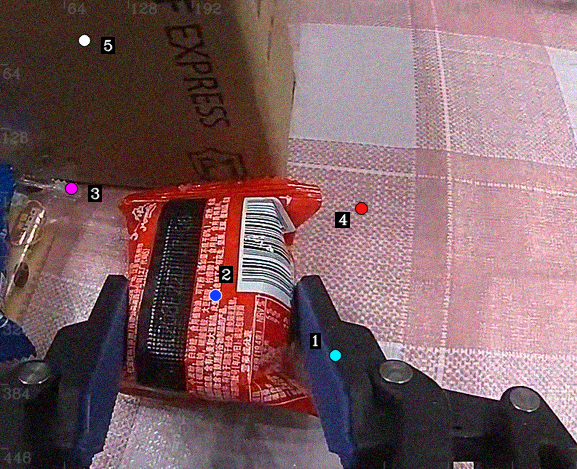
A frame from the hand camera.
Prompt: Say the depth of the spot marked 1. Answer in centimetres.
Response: 8.6 centimeters

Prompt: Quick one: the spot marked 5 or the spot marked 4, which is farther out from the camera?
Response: the spot marked 4

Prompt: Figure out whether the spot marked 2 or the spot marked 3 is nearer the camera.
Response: the spot marked 2

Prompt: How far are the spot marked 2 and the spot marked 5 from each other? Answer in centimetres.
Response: 7.3 centimeters

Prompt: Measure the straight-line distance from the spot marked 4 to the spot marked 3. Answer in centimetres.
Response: 11.6 centimeters

